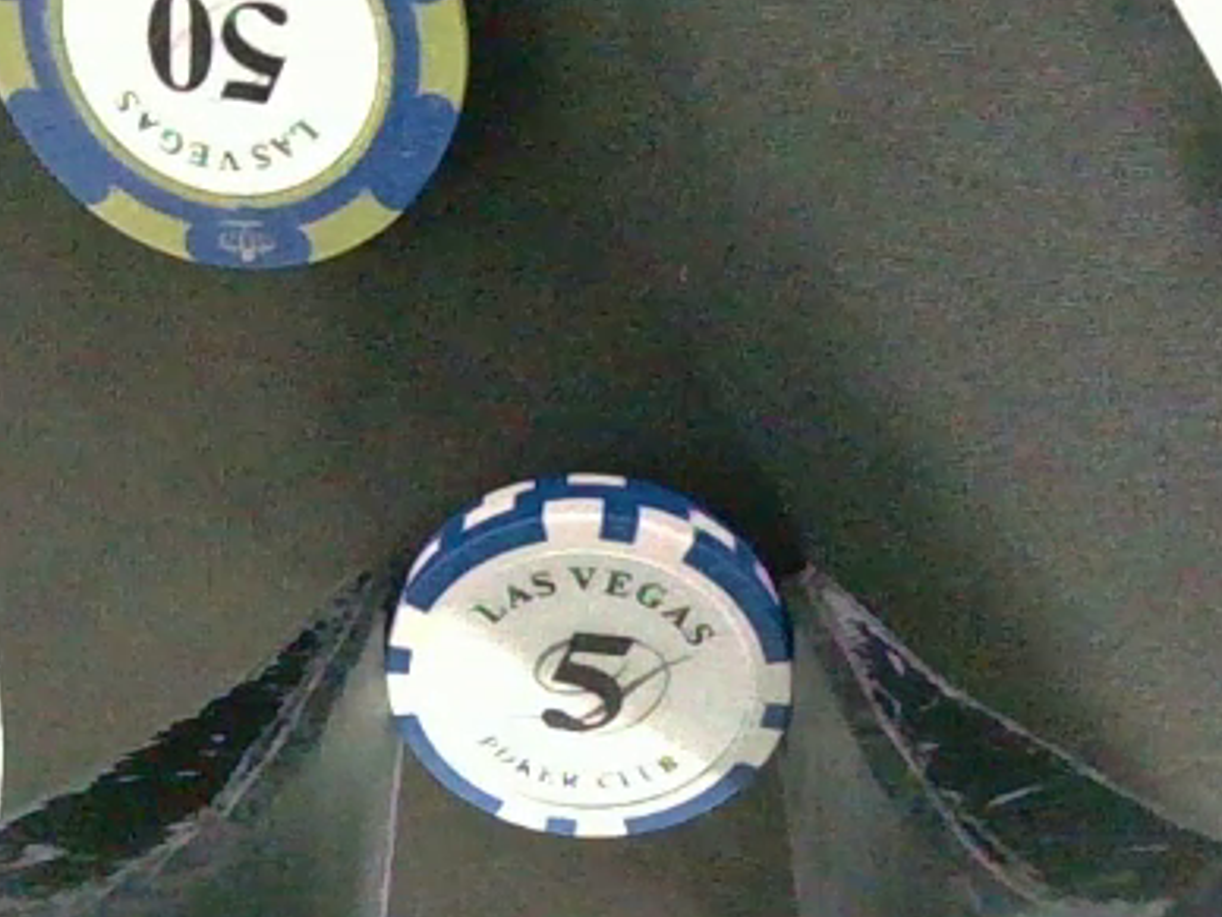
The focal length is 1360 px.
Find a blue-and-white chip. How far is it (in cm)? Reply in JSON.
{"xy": [590, 628], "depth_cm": 13.1}
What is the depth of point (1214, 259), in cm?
12.7
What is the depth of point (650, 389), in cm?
13.7
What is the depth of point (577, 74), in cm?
12.1
